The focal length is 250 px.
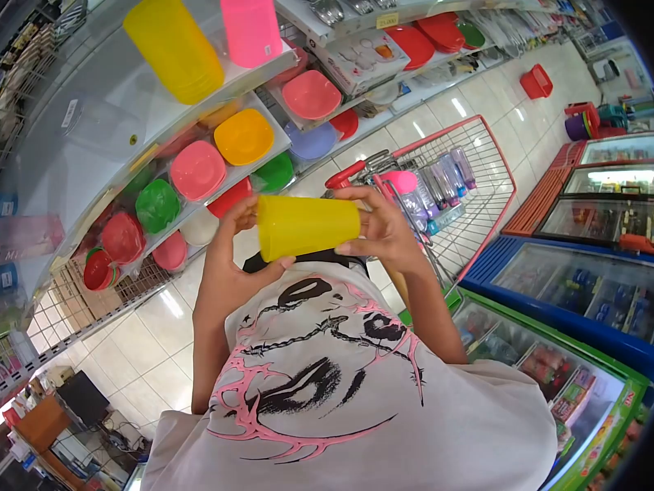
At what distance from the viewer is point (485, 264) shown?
1299mm

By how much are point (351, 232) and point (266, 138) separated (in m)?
0.511

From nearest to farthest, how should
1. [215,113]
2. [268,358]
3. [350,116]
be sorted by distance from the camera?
[268,358], [215,113], [350,116]

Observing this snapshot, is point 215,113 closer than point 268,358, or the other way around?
point 268,358

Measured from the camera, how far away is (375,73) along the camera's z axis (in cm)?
60.5

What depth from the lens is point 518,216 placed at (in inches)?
60.60

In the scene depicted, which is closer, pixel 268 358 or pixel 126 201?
pixel 268 358

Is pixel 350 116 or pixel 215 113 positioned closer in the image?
pixel 215 113

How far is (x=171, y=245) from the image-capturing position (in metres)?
1.131

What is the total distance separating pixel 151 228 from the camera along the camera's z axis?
634mm

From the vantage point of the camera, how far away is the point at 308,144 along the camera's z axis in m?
1.010

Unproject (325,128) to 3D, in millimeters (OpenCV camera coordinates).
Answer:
(2, -524, 1049)

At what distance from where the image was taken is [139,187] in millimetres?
602

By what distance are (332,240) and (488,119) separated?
2142mm

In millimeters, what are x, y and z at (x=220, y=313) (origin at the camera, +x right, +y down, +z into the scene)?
(-129, 84, 281)

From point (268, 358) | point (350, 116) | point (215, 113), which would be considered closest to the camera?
point (268, 358)

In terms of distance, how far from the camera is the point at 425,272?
1.055 feet

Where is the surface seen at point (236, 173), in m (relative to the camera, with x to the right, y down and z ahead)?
(-0.265, -0.215, 0.696)

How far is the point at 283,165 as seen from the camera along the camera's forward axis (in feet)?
3.499

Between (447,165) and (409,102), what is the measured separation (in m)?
0.605

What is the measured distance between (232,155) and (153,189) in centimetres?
28.0

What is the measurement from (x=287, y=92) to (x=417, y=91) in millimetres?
988

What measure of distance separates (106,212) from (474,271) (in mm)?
1756
